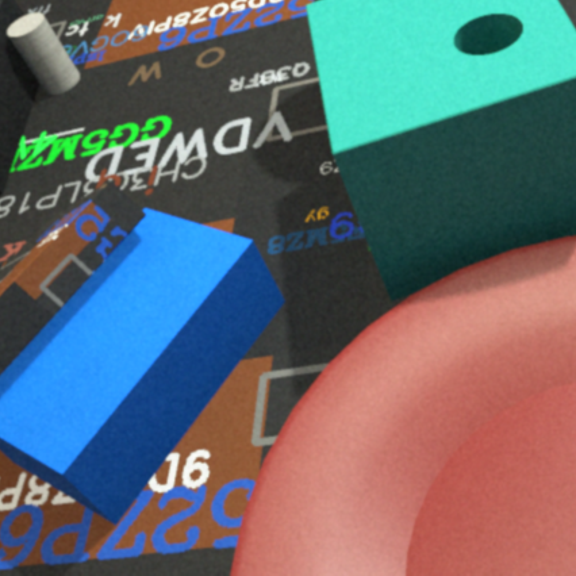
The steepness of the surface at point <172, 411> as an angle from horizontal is 90 deg.
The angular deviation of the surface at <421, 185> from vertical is 0 deg.
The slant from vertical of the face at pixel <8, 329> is 31 deg.
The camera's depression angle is 44 deg.
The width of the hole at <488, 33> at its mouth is 2.2 cm.
